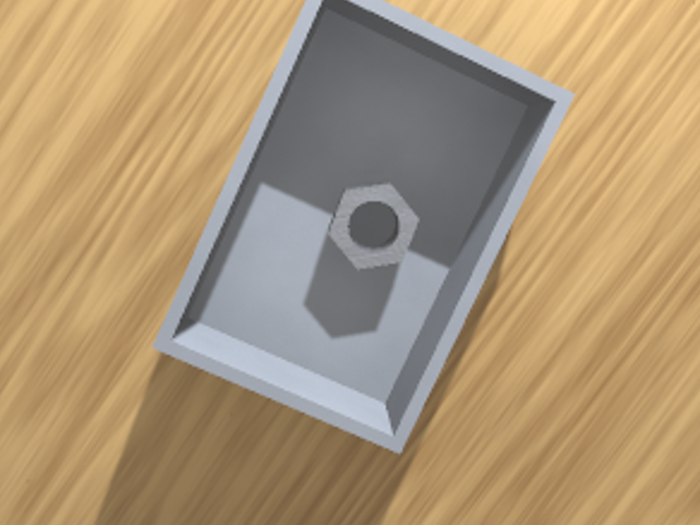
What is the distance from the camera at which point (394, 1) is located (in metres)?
0.40

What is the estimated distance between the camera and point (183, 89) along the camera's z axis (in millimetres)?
407

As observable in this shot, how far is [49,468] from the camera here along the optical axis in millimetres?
433

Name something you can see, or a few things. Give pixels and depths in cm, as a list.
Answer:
- bin [327, 142]: 41.0 cm
- nut [391, 245]: 39.9 cm

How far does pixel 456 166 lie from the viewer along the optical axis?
415mm

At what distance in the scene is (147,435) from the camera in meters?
0.43

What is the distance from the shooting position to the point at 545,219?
42.3 cm
